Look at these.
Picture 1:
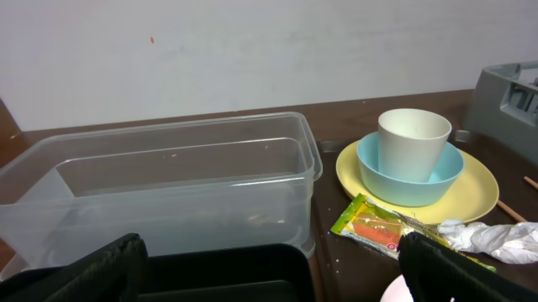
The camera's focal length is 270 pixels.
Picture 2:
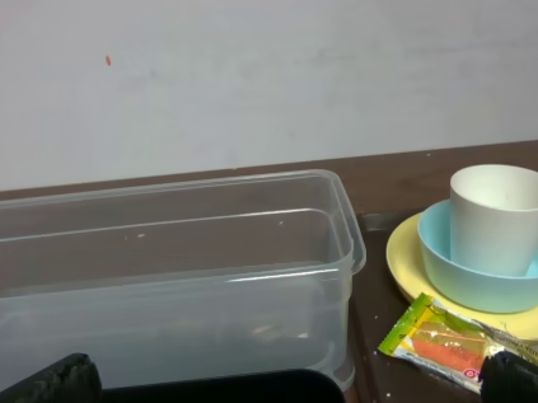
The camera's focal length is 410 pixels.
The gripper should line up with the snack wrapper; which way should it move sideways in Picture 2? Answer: Right.
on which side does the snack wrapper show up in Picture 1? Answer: Right.
